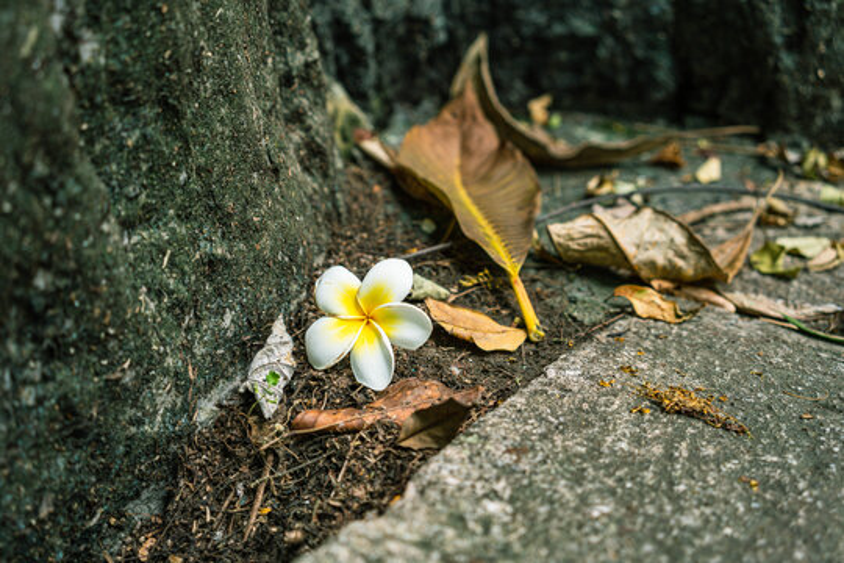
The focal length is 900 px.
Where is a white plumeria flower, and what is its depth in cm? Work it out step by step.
Location: (366, 321)
Opposite edges: (327, 368), (408, 265)
Span in pixels = sqrt((408 - 327)^2 + (368 - 265)^2) = 131 px
Real span ≈ 6.5 cm
Depth = focal length * real span / span in pixels = 900 * 6.5 / 131 = 44.7 cm
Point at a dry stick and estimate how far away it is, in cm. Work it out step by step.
Location: (258, 498)
Opposite edges: (244, 541), (271, 452)
Span in pixels = sqrt((271 - 244)^2 + (541 - 452)^2) = 93 px
Real span ≈ 4.2 cm
Depth = focal length * real span / span in pixels = 900 * 4.2 / 93 = 40.6 cm
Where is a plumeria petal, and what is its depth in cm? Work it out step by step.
Location: (372, 358)
Opposite edges: (369, 322), (375, 390)
Span in pixels = sqrt((375 - 369)^2 + (390 - 322)^2) = 68 px
Real span ≈ 3.3 cm
Depth = focal length * real span / span in pixels = 900 * 3.3 / 68 = 43.7 cm
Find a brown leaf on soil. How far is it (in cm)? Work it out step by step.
Location: (546, 141)
Opposite edges: (452, 91), (755, 132)
Span in pixels = sqrt((755 - 452)^2 + (132 - 91)^2) = 306 px
Real span ≈ 23.3 cm
Depth = focal length * real span / span in pixels = 900 * 23.3 / 306 = 68.5 cm
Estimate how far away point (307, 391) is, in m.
0.444
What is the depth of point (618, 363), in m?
0.455
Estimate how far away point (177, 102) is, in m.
0.393
